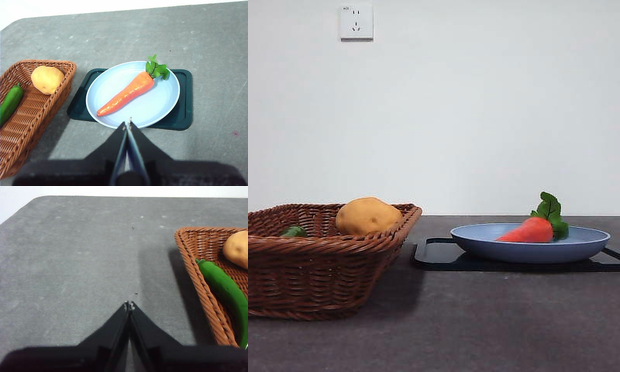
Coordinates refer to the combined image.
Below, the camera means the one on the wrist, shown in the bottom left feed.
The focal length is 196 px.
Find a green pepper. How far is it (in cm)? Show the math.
Location: (227, 296)
Edges: (222, 304), (244, 293)
Apparent size = sqrt((244 - 222)^2 + (304 - 293)^2) = 25 px
Actual size: about 3.1 cm
Depth = focal length * actual size / apparent size = 196 * 3.1 / 25 = 24.3 cm
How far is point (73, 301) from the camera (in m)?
0.291
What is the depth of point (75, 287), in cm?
31.7
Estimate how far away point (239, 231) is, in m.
0.352
